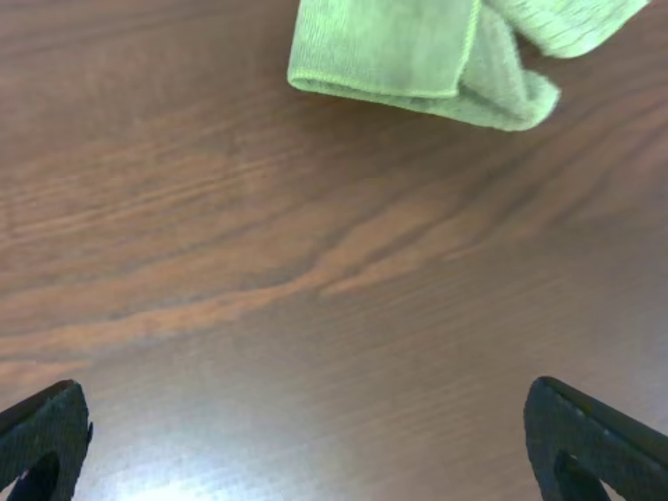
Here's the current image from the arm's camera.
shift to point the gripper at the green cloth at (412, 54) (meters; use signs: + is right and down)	0.065, -0.065
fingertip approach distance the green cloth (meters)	0.214
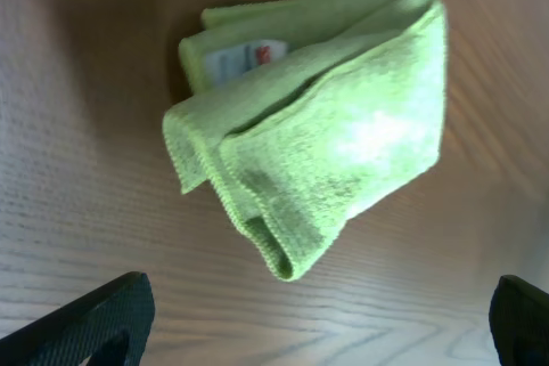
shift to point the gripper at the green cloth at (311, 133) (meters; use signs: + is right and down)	-0.003, -0.003
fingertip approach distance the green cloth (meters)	0.102
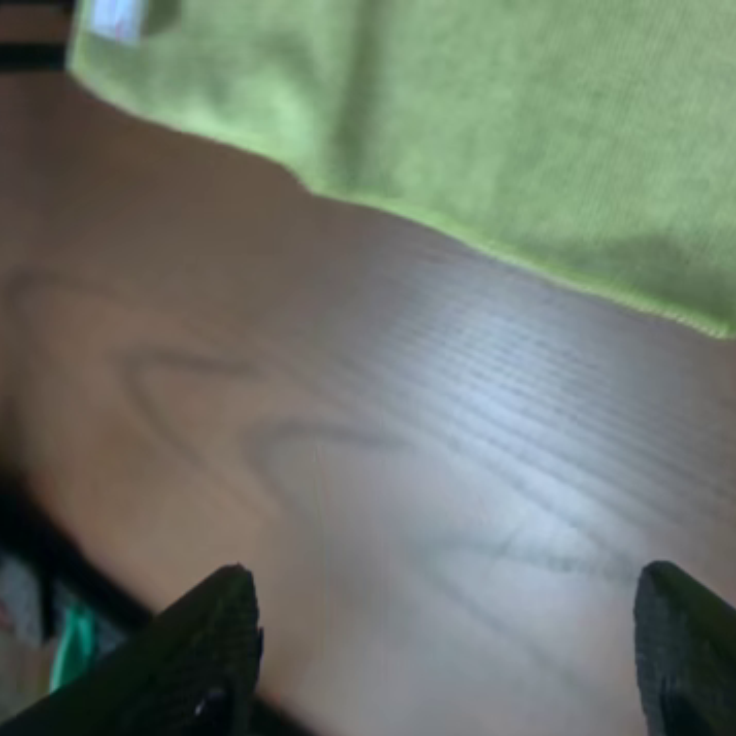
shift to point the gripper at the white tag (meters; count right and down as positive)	-0.134, -0.085
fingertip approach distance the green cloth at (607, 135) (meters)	0.145
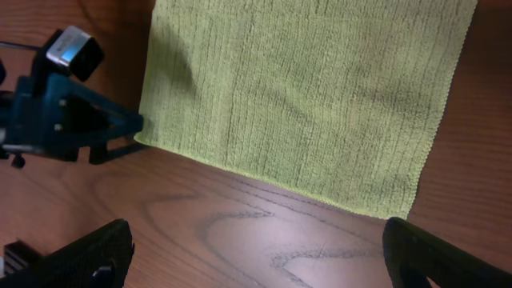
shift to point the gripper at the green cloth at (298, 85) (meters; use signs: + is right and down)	0.039, -0.021
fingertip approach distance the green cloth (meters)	0.163
